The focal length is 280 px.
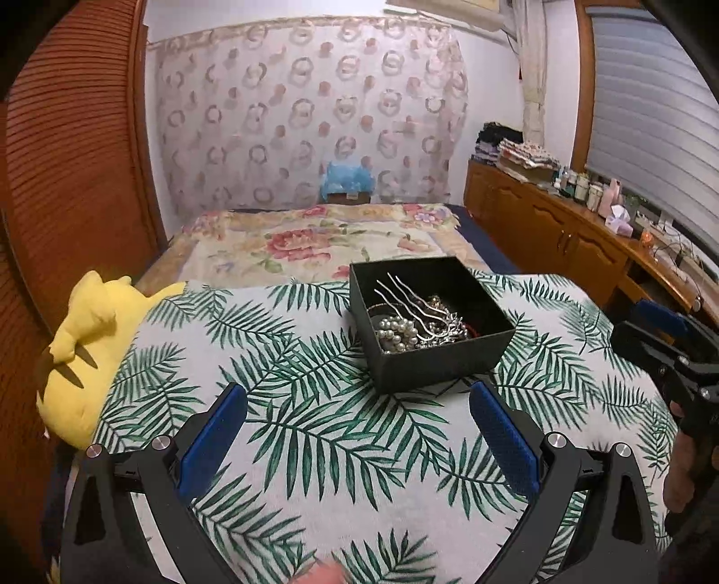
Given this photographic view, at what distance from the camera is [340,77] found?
1431 mm

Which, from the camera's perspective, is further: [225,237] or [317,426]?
[225,237]

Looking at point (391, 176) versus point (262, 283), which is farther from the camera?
point (391, 176)

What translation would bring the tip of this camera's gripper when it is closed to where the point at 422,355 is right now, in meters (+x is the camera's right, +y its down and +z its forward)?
(0.049, 0.003, 0.075)

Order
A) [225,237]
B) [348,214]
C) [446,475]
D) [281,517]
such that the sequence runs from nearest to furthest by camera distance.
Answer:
[281,517] < [446,475] < [225,237] < [348,214]

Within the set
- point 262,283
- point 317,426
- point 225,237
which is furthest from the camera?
point 225,237

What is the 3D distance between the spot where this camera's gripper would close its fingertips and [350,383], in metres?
0.12

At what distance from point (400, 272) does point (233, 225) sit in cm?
113.7

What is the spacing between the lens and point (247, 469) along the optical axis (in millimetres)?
173

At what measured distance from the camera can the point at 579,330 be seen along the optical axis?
0.980ft

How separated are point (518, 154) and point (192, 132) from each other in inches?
88.36

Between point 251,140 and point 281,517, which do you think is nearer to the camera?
point 281,517

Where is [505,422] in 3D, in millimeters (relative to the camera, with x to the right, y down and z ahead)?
(50, 40, 78)

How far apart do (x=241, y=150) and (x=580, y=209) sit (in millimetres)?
2217

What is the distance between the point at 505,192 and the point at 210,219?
1.81 m

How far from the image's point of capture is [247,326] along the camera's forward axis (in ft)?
0.96

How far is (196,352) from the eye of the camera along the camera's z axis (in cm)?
25.9

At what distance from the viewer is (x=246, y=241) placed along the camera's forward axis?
1091mm

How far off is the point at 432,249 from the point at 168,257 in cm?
107.1

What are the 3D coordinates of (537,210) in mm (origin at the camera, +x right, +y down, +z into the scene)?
(1048, -562, 1307)

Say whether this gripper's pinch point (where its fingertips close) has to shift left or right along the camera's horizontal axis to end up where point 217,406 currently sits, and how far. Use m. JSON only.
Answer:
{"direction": "left", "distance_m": 0.051}

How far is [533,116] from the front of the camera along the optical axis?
1.36 metres

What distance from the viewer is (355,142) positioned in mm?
1765

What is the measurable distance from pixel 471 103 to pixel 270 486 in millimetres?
2425

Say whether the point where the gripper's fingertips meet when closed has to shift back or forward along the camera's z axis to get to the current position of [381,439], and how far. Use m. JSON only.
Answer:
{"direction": "forward", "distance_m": 0.071}

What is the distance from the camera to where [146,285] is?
0.71 meters

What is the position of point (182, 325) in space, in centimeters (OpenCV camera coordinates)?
(-21.6, 2.4, 28.9)
